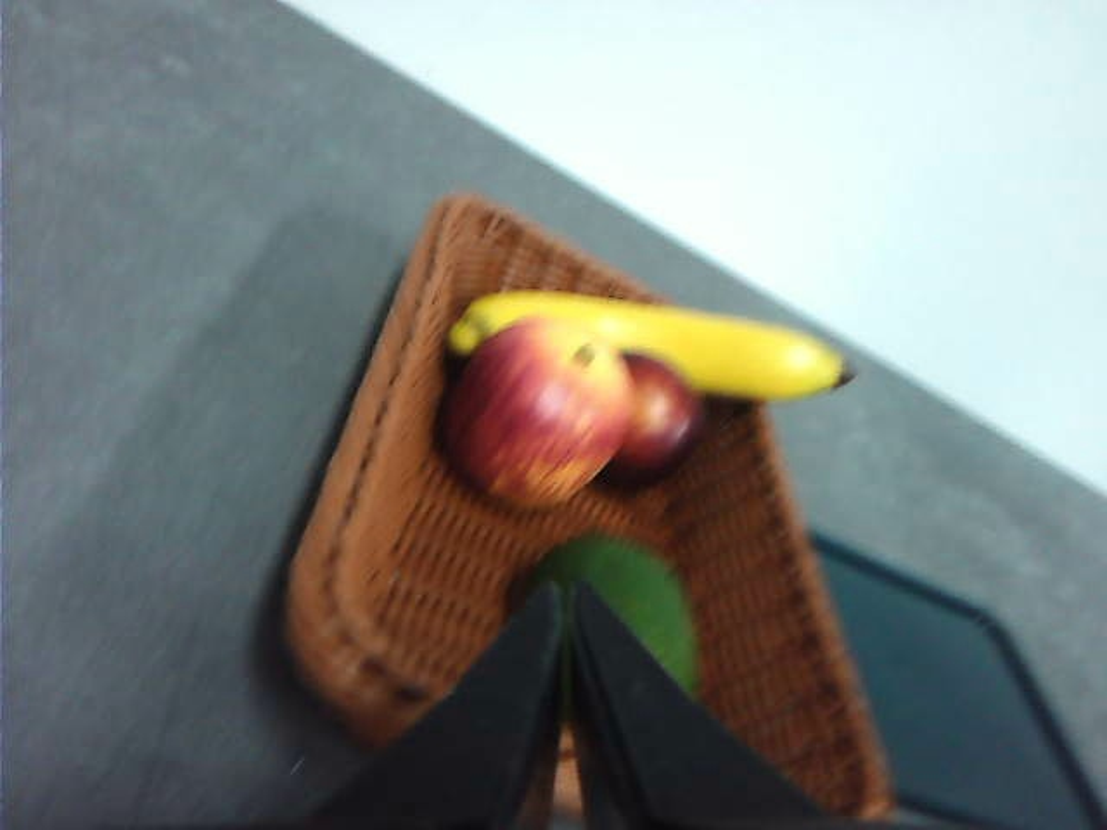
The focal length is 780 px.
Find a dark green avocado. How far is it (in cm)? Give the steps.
Position in the image: (632, 597)
Endpoints: (566, 545), (698, 642)
Size in pixels = √((698 - 566)² + (642 - 545)²) = 164 px
Real size ≈ 5.4 cm
Depth = focal length × real size / size in pixels = 780 × 5.4 / 164 = 25.7 cm
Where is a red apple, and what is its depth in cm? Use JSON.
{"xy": [537, 408], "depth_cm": 28.9}
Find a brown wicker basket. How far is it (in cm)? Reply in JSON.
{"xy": [390, 571], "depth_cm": 27.0}
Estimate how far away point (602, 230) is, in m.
0.66
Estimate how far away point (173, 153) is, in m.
0.39
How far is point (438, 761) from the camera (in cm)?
7.5
